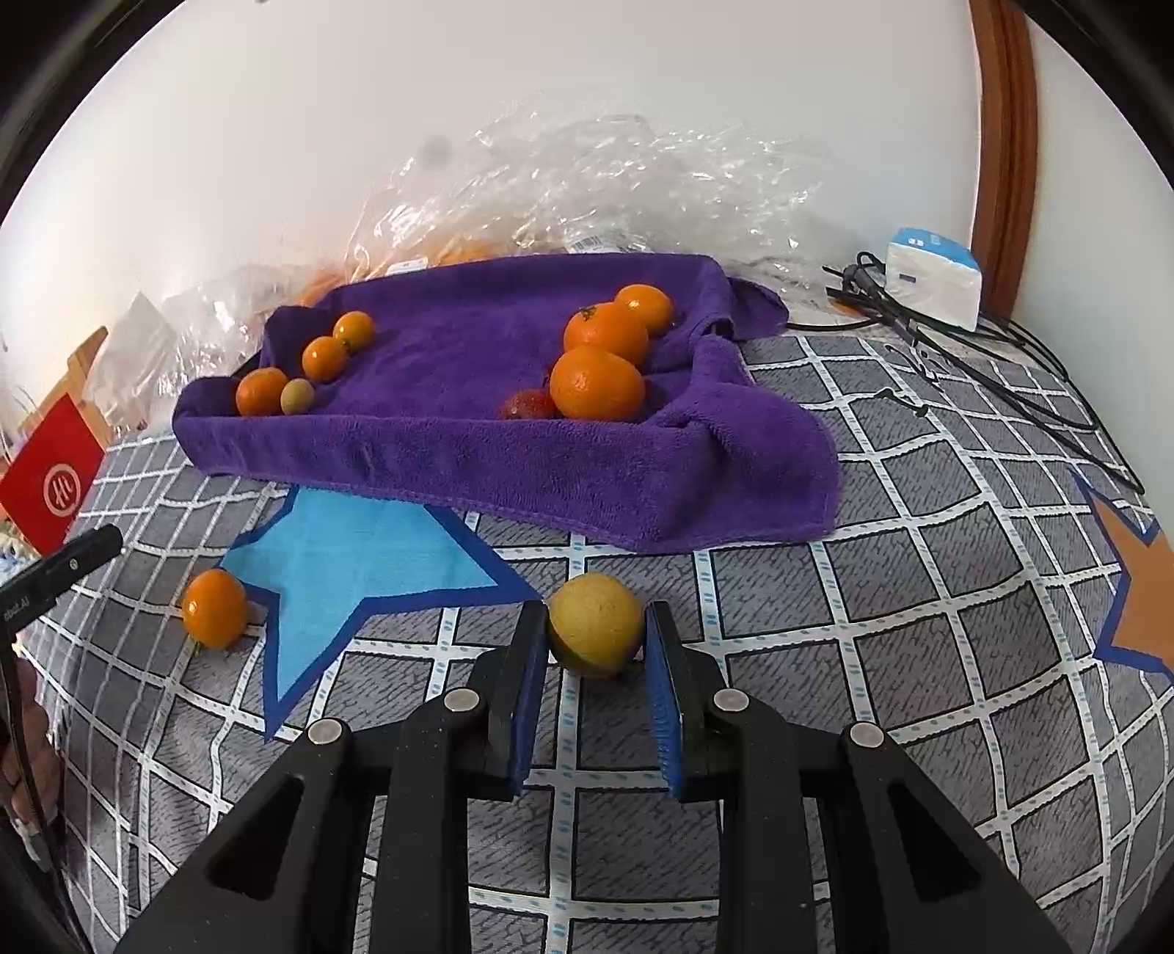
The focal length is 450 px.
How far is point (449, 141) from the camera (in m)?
0.342
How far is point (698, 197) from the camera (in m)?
0.320
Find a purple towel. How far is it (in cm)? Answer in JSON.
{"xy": [719, 461], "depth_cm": 14.2}
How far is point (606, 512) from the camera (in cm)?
15.2
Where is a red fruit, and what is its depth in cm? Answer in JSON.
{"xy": [527, 405], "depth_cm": 18.3}
